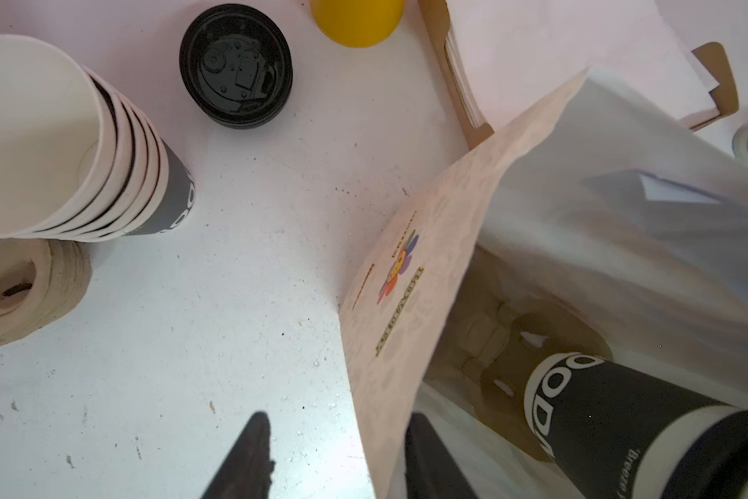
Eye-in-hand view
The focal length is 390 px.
open gripper how much for the black lid at 235,54? Tell me briefly.
Best guess: 9.1 cm.

